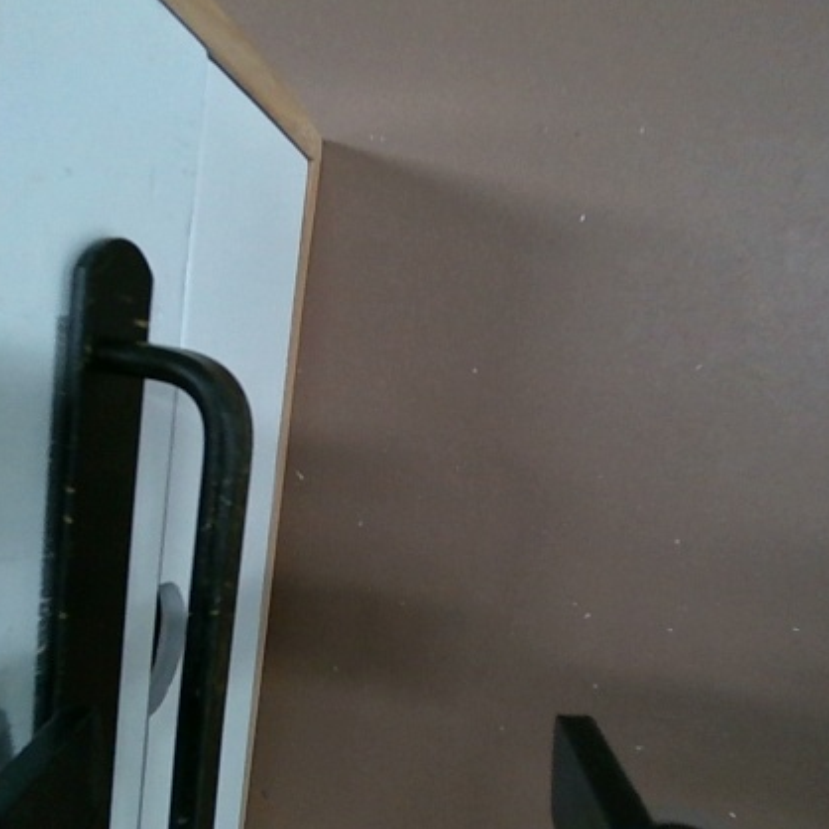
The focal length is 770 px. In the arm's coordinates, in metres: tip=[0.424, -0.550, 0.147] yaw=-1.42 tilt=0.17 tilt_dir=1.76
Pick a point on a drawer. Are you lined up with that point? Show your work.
Drawer: pixel (235, 423)
Where the gripper would land: (416, 583)
Gap right in the image ~ -0.016 m
Gap up in the image ~ 0.072 m
Image right, in the arm's axes = (cos(yaw), sin(yaw)) = (cos(-1.42), sin(-1.42)) = (0.150, -0.989)
Image up, in the arm's axes = (-sin(yaw), cos(yaw)) = (0.989, 0.150)
Move = gap right * image right + gap up * image up = -0.016 * (0.150, -0.989) + 0.072 * (0.989, 0.150) = (0.069, 0.027) m
Target = tip + move = (0.424, -0.550) + (0.069, 0.027) = (0.493, -0.523) m
Distance to move = sqrt(0.069**2 + 0.027**2) = 0.074 m
Lined up (within 0.02 m)? 0.074 >= 0.02, so no
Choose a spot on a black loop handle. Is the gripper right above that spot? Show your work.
Black loop handle: pixel (207, 582)
Where the gripper would land: (416, 583)
Gap right in the image ~ -0.023 m
Gap up in the image ~ 0.040 m
Image right, in the arm's axes = (cos(yaw), sin(yaw)) = (cos(-1.42), sin(-1.42)) = (0.150, -0.989)
Image up, in the arm's axes = (-sin(yaw), cos(yaw)) = (0.989, 0.150)
Move = gap right * image right + gap up * image up = -0.023 * (0.150, -0.989) + 0.040 * (0.989, 0.150) = (0.036, 0.029) m
Target = tip + move = (0.424, -0.550) + (0.036, 0.029) = (0.460, -0.521) m
Distance to move = sqrt(0.036**2 + 0.029**2) = 0.046 m
Lined up (within 0.02 m)? 0.046 >= 0.02, so no
